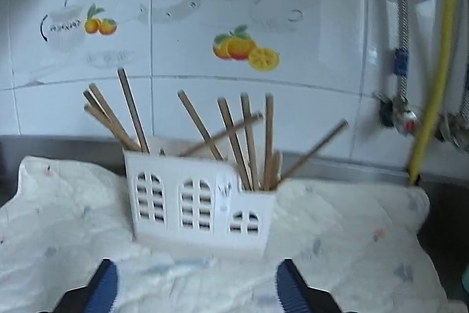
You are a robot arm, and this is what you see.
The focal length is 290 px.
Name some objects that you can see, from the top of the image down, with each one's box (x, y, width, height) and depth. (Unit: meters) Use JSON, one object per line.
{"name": "wooden chopstick", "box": [84, 104, 56, 47], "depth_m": 0.337}
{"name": "white plastic basket", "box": [124, 138, 151, 120], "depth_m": 0.352}

